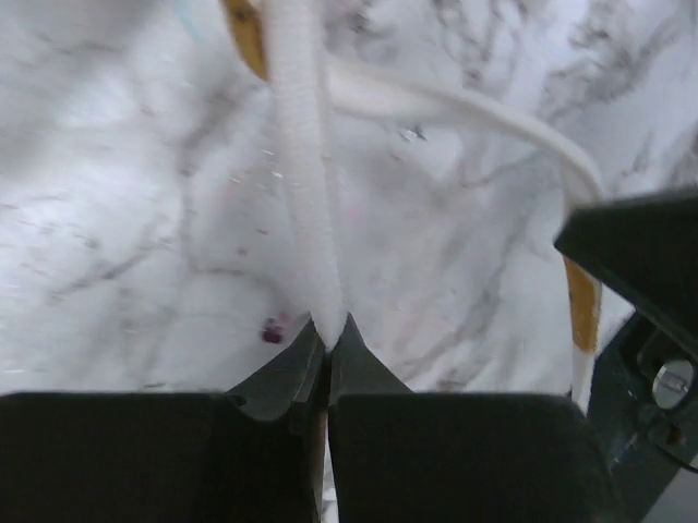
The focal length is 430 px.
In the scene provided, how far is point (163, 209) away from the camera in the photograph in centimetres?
12.6

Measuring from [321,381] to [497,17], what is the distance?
0.14 meters

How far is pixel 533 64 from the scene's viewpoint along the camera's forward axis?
6.33 inches

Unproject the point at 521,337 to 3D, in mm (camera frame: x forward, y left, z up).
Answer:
(191, -76, -32)

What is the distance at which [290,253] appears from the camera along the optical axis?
143 mm

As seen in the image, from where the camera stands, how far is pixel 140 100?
0.12 metres

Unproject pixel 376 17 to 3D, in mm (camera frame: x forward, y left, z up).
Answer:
(136, -8, 80)

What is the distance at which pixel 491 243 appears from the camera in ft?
0.57

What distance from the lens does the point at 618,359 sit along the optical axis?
21.9 cm

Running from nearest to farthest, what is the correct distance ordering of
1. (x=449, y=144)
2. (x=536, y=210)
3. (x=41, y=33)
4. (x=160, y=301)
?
1. (x=41, y=33)
2. (x=160, y=301)
3. (x=449, y=144)
4. (x=536, y=210)

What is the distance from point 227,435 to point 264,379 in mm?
50

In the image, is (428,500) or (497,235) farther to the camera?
(497,235)

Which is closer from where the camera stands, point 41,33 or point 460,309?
point 41,33

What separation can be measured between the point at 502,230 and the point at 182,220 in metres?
0.12

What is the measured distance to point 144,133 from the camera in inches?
4.71

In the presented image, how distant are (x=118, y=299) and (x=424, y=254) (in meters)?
0.10

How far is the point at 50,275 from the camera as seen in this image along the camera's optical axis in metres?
0.12

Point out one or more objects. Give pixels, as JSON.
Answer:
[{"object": "cream tie", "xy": [300, 163]}]
